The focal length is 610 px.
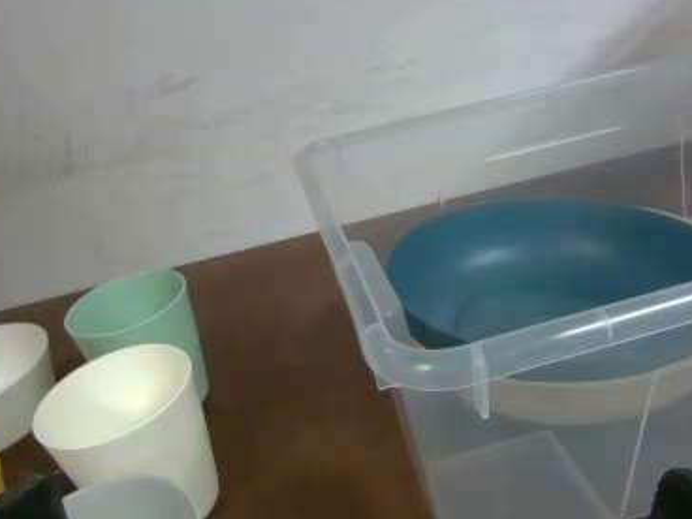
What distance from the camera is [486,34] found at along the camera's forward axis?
58.5 cm

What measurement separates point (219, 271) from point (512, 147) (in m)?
0.298

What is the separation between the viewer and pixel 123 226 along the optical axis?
23.28 inches

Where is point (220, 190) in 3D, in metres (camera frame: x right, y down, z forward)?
(-0.120, -0.065, 0.596)

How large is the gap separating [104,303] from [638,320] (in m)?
0.327

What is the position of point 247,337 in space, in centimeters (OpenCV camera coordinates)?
(-7.6, 6.1, 47.4)

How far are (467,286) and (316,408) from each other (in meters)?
0.131

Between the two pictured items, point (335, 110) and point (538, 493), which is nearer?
point (538, 493)

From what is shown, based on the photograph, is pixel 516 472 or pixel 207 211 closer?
pixel 516 472

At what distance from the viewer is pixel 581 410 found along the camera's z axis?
21.2cm

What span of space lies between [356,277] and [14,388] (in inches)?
11.09

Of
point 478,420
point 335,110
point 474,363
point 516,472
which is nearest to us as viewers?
point 474,363

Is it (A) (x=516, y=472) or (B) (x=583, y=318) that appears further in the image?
(A) (x=516, y=472)

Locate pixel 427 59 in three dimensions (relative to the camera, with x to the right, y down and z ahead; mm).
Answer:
(78, -189, 585)

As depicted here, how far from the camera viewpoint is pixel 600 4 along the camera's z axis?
1.945ft

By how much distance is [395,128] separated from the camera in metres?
0.413

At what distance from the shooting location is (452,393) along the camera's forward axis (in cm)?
19.4

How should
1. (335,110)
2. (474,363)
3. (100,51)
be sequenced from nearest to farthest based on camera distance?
(474,363) → (100,51) → (335,110)

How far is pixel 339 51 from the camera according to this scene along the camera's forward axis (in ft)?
1.861

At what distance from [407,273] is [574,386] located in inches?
7.55

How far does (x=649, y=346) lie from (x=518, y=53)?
1.517 ft

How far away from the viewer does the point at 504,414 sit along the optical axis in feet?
0.670

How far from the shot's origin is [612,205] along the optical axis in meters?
0.415
